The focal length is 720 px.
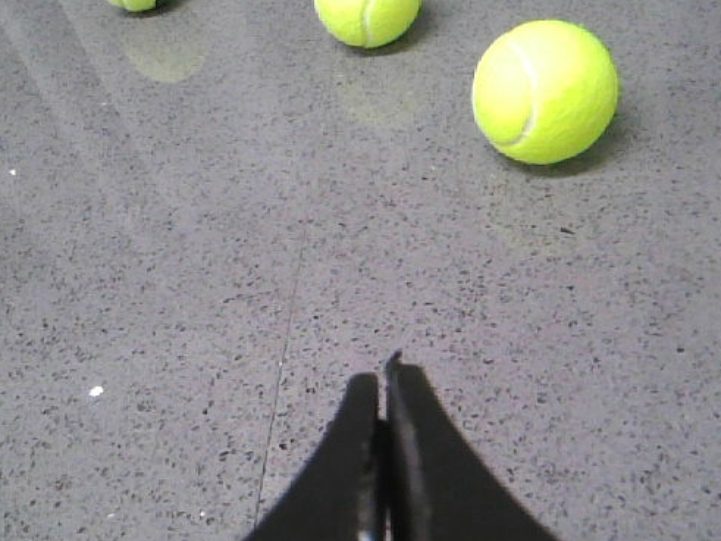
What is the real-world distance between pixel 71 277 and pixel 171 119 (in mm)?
130

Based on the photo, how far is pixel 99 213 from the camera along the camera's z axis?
0.393 meters

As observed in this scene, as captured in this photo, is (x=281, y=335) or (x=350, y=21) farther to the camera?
(x=350, y=21)

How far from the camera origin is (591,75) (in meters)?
0.316

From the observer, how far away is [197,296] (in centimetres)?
33.7

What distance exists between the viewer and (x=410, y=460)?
87 mm

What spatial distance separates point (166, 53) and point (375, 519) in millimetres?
488

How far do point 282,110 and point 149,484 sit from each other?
23.6 cm

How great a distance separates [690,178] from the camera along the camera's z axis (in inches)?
13.00

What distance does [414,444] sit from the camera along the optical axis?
90 millimetres

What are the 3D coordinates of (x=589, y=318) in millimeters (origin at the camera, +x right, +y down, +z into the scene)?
(91, 19, 288)

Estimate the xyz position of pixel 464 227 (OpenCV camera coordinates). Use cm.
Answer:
(4.9, -2.0, 33.6)

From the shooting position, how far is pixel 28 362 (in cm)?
32.8

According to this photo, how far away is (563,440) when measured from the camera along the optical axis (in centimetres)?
25.6

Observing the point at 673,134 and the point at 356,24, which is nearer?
the point at 673,134

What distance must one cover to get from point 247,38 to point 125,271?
0.220m

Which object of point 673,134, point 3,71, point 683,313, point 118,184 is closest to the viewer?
point 683,313

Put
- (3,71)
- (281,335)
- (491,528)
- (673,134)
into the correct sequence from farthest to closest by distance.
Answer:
(3,71) > (673,134) > (281,335) > (491,528)

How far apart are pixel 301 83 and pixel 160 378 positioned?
0.220m

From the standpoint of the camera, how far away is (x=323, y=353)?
0.986 ft

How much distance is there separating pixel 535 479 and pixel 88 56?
439 mm

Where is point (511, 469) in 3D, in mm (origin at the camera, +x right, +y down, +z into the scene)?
(52, 68, 252)

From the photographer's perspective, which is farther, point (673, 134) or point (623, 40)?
point (623, 40)
